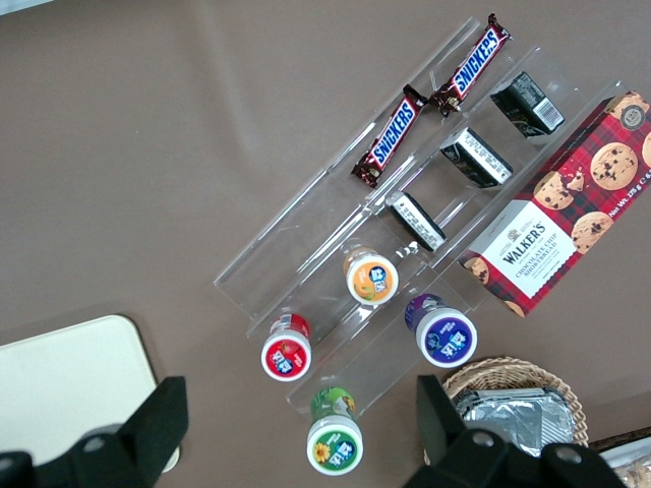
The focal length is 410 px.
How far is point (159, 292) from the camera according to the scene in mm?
580

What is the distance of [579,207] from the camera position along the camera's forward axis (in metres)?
0.415

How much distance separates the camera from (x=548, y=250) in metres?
0.412

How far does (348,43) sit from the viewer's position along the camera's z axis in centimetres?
55.5

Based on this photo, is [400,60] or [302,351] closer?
[302,351]

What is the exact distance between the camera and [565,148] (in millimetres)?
443

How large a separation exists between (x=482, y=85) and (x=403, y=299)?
0.313 metres

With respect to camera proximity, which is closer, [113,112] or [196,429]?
[113,112]

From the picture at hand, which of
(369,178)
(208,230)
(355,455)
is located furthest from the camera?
(208,230)

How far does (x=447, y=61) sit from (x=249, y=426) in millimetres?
598

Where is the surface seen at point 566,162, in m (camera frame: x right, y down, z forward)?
(0.240, -0.081, 0.417)

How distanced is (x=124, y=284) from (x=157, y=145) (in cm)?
20.1

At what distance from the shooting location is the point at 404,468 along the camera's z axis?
0.626 metres

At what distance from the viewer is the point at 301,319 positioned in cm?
49.4

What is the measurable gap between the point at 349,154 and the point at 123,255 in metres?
0.348

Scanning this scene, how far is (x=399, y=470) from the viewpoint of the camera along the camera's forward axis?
62.6cm

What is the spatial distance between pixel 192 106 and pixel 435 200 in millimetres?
366

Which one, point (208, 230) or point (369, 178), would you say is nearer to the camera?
point (369, 178)

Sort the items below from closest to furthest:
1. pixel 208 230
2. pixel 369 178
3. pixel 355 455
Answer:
1. pixel 355 455
2. pixel 369 178
3. pixel 208 230

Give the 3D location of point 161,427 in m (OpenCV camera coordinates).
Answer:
(-0.050, 0.055, 0.119)

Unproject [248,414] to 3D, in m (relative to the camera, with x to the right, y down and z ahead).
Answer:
(-0.124, 0.259, 0.603)

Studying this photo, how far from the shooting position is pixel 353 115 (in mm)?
567

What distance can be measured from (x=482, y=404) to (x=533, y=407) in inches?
2.53
